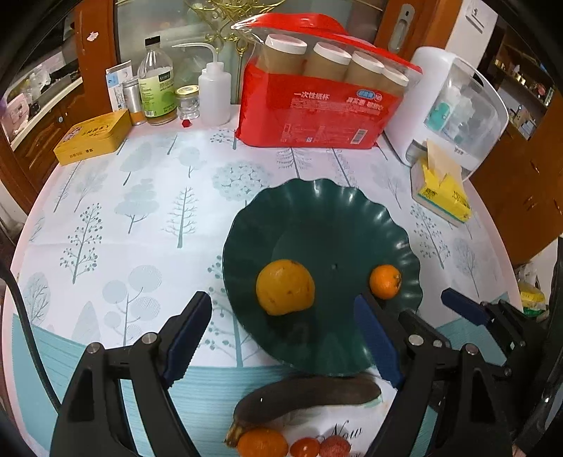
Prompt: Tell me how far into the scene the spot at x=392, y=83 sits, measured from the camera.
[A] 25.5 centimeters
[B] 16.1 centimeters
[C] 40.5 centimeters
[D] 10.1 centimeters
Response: A

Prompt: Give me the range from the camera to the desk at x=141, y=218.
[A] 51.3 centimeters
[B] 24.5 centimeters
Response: B

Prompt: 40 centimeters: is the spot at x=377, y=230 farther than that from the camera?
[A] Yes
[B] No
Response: B

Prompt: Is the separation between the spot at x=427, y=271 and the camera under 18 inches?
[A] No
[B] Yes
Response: B

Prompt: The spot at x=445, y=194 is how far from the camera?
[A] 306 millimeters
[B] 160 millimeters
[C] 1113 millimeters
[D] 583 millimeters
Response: A

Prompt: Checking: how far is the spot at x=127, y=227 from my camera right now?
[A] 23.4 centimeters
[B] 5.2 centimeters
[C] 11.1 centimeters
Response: A

